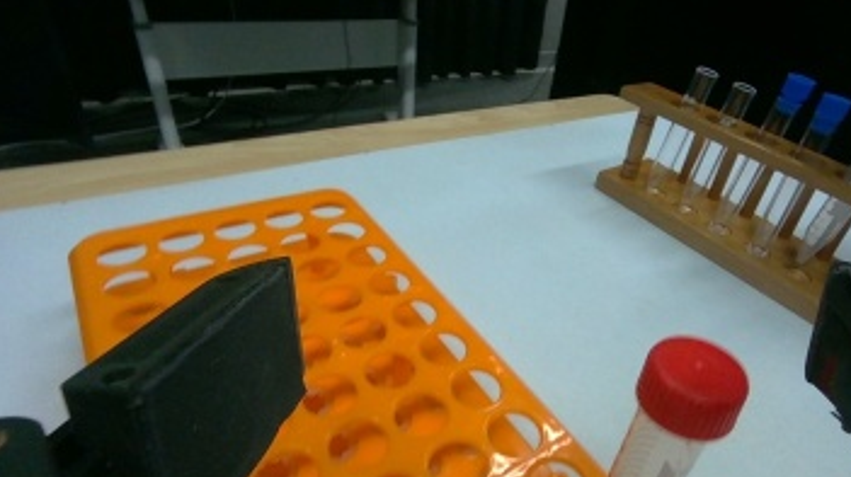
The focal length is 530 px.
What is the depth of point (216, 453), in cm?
6.7
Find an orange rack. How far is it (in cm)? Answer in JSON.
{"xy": [423, 458], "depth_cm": 16.2}
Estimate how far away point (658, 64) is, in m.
1.277
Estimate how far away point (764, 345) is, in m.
0.304
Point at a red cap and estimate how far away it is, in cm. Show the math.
Location: (692, 386)
Endpoints: (643, 368), (739, 406)
Size in pixels = √((739 - 643)² + (406 - 368)²) = 103 px
Physical size ≈ 1.9 cm
Depth = focal length · physical size / size in pixels = 530 · 1.9 / 103 = 9.8 cm
